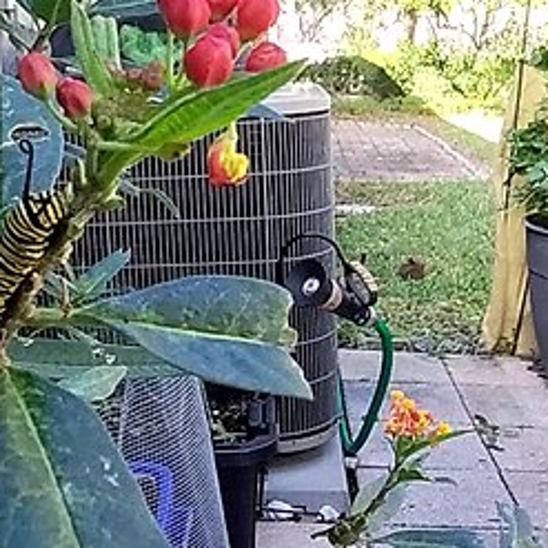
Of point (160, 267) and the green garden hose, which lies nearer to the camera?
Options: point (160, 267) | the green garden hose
point (160, 267)
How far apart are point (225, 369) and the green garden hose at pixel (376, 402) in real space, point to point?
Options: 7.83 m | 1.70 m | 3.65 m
1.70 m
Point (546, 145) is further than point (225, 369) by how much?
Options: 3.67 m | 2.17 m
2.17 m
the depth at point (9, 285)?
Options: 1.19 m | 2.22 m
1.19 m
